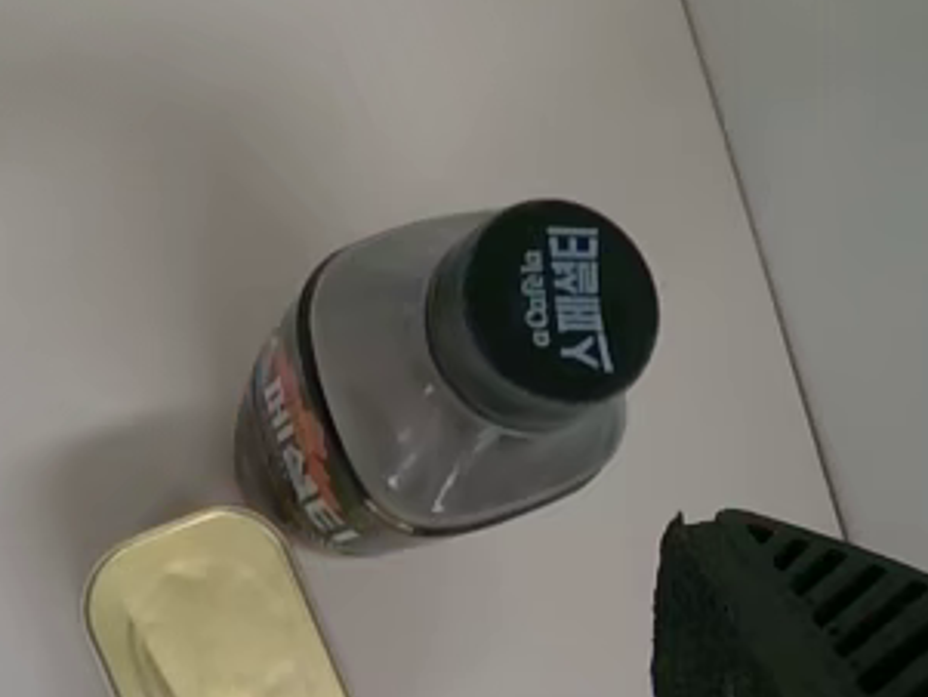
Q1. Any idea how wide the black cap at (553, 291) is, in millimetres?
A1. 41

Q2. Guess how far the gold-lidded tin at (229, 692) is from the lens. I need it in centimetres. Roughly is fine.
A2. 30

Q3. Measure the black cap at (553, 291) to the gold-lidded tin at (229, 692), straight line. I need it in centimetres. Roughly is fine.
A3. 14

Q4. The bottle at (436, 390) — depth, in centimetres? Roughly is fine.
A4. 23

